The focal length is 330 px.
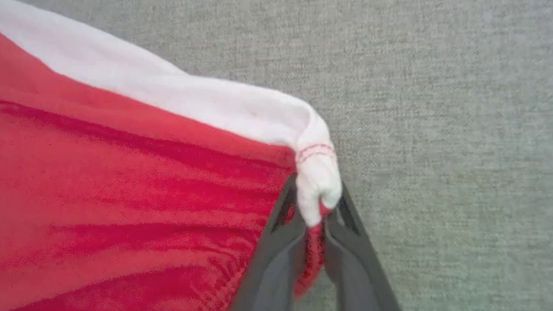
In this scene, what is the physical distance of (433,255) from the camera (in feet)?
0.297

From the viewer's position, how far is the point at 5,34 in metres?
0.157

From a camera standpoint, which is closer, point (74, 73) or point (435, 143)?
point (435, 143)

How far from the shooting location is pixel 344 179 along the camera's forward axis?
10.2 centimetres

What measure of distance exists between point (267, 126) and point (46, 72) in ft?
0.344

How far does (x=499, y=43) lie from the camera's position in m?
0.097

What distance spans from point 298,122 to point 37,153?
0.108 m

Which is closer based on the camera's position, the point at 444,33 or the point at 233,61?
the point at 444,33

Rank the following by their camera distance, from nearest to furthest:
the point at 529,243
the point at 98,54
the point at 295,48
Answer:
the point at 529,243
the point at 295,48
the point at 98,54

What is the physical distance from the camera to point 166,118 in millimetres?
121

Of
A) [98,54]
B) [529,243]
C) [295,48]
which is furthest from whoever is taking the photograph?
[98,54]

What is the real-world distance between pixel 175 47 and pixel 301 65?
0.053 meters

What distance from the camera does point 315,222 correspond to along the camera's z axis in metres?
0.089

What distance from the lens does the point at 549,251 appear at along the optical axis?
82 mm

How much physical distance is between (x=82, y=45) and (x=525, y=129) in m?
0.166

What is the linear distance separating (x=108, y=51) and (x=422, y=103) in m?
0.122

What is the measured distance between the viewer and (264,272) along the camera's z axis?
2.73 inches

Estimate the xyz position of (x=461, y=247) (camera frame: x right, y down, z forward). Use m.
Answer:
(0.052, 0.026, 0.089)

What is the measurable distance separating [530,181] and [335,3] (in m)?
0.085

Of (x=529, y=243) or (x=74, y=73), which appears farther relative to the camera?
(x=74, y=73)

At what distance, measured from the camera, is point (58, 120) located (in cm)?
13.7

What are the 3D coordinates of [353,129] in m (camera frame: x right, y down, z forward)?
(0.025, -0.008, 0.105)

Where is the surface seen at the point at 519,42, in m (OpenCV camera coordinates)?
(0.075, -0.035, 0.095)
